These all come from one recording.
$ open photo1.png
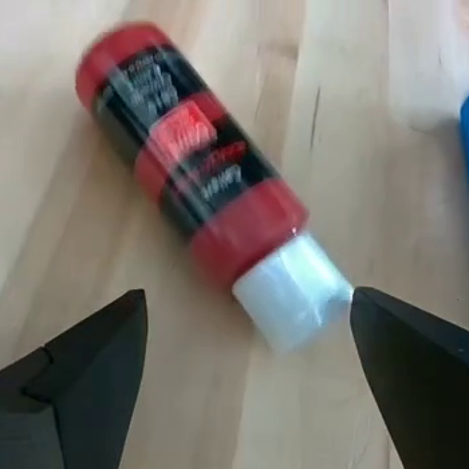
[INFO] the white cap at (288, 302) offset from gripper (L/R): Right: 0.6 centimetres.
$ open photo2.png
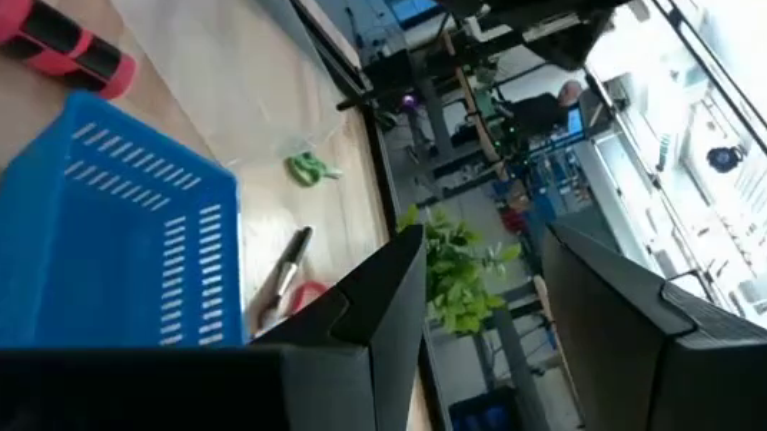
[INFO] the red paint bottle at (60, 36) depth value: 25.8 centimetres.
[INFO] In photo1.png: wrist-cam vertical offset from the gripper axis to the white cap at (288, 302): Up: 0.4 centimetres.
